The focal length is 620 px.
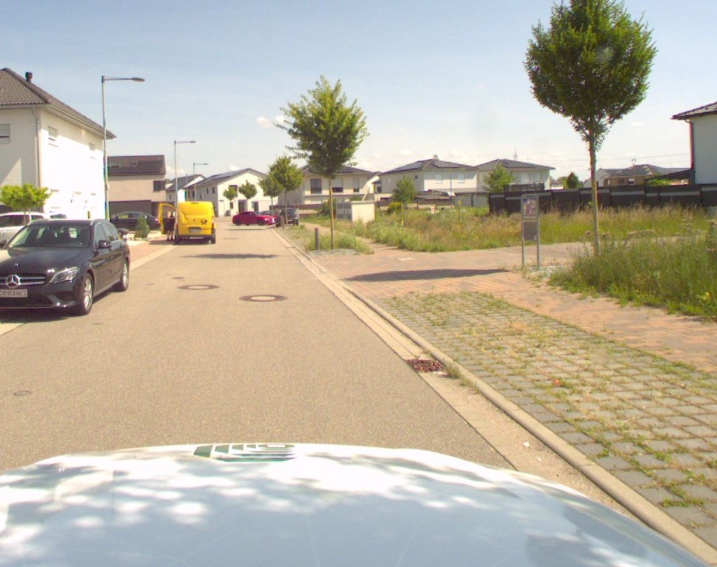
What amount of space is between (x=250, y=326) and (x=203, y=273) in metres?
7.42

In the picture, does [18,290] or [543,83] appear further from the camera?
[543,83]

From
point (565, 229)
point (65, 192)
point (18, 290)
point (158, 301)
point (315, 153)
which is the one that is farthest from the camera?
point (65, 192)

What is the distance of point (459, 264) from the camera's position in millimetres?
15843

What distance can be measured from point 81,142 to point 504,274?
76.9ft

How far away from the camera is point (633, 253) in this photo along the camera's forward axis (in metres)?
10.4

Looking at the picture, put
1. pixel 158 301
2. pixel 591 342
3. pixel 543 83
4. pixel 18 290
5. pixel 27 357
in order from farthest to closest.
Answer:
pixel 543 83, pixel 158 301, pixel 18 290, pixel 591 342, pixel 27 357

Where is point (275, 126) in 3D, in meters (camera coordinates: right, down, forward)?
(-2.92, -5.22, 20.35)

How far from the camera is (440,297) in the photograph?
1042cm

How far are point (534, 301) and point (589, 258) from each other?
2402mm

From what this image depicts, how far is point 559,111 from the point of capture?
46.1ft

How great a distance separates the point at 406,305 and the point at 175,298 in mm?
4011

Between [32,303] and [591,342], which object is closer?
[591,342]

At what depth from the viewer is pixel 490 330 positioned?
777 cm

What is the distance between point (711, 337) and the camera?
23.6 ft

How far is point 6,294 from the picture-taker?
26.5 ft

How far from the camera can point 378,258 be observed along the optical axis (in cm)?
1838

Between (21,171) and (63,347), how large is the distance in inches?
774

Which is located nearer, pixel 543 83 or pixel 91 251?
pixel 91 251

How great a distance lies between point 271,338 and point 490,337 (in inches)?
97.3

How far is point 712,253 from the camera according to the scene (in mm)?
9412

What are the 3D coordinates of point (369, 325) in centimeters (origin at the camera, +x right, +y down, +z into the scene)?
(5, 52, 847)

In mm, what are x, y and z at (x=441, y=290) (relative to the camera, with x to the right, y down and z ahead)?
(1300, 80, 11258)
